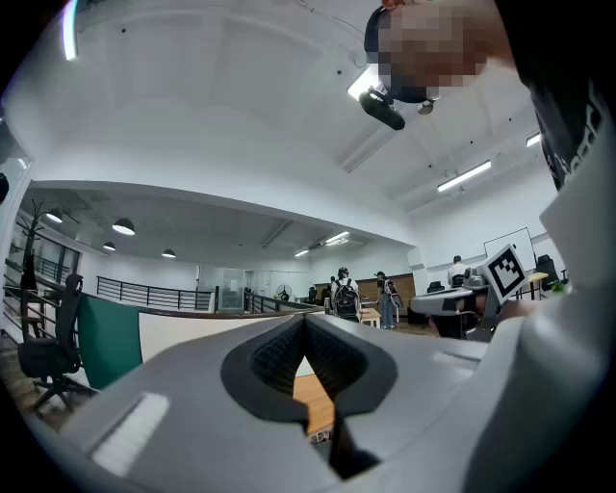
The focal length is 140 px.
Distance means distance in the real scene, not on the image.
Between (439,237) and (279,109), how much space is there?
4.86 m

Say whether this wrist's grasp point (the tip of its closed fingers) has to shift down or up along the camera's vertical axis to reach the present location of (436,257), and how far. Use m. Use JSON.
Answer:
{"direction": "down", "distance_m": 0.347}

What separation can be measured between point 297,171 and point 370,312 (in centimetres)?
259.4

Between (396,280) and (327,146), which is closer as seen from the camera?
(327,146)

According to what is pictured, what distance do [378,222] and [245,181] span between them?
252.2cm

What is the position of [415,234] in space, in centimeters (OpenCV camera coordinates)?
(343.8, -27.9, 385.2)

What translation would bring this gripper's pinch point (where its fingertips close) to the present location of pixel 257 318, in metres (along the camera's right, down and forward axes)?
(-0.435, 0.630, 1.093)

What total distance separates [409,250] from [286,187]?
161.13 inches

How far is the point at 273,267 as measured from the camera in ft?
21.94

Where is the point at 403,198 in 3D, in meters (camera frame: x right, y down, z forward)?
(2.886, -1.298, 3.634)

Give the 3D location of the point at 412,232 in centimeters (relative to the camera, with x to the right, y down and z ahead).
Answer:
(324.4, -32.8, 376.2)

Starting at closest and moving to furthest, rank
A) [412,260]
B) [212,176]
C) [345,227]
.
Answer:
[212,176] → [345,227] → [412,260]

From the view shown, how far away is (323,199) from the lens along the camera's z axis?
209.7 centimetres

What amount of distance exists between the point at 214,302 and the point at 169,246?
3115 millimetres

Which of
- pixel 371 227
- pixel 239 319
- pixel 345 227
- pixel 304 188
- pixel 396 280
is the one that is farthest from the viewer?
pixel 396 280

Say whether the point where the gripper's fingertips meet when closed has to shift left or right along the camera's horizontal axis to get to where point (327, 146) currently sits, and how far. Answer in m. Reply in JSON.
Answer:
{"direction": "right", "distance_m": 0.431}

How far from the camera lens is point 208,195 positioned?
1305 mm

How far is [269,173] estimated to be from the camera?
5.692ft

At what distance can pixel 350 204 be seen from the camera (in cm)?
241.7

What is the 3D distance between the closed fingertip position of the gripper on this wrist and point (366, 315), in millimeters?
2513

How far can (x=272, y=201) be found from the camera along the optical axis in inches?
64.81

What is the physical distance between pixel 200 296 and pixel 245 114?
7309 mm

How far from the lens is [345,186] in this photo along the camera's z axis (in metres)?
2.50

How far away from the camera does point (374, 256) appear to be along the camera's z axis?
516.8 centimetres

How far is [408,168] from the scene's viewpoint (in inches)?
103.59

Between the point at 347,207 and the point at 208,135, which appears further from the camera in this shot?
the point at 347,207

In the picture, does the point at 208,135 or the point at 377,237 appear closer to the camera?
the point at 208,135
